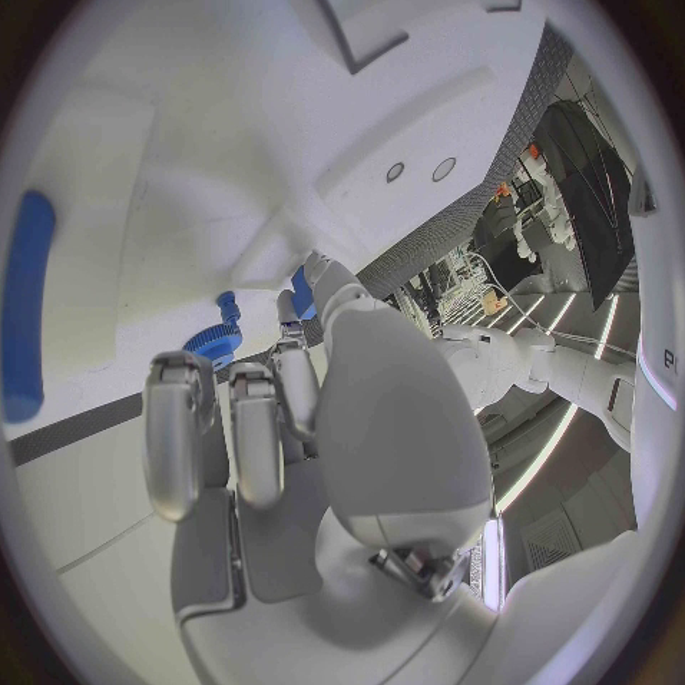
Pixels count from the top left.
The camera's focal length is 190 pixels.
Tell me the distance between the camera and the blue gear at pixel (x=214, y=344).
A. 15.0 cm
B. 3.5 cm
C. 7.2 cm
D. 1.7 cm
A.

Tell me the distance between the camera and the spot at pixel (x=440, y=146).
A. 9.0 cm
B. 4.3 cm
A.

Tell me the distance between the camera and the spot at pixel (x=267, y=307).
A. 30.6 cm
B. 18.4 cm
B.

Tell me the distance between the camera and the spot at pixel (x=446, y=201).
A. 8.7 cm
B. 16.8 cm
B.

Tell me the distance between the camera and the spot at pixel (x=228, y=347).
A. 16.4 cm
B. 39.5 cm
C. 25.4 cm
A.

Tell me the distance between the camera and the spot at pixel (x=370, y=201).
A. 11.8 cm
B. 23.8 cm
C. 5.8 cm
A.

I need to know: is the spot at pixel (x=424, y=252) nearer the camera than the spot at pixel (x=407, y=152) is?
A. Yes
B. No
B.

How far is the blue gear at pixel (x=214, y=344) located from the spot at pixel (x=228, y=347)?
1.6 cm.

